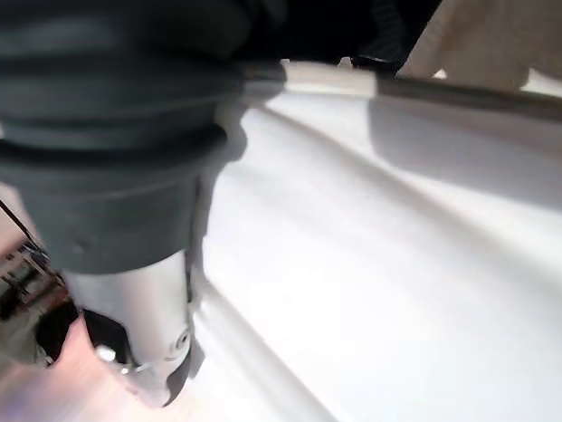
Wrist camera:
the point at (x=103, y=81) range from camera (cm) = 6.3
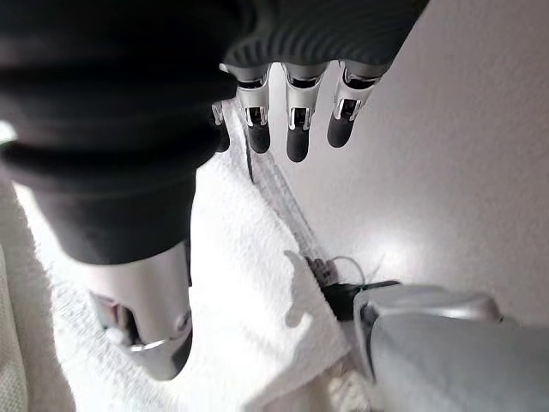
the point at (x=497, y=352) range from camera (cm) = 12.9
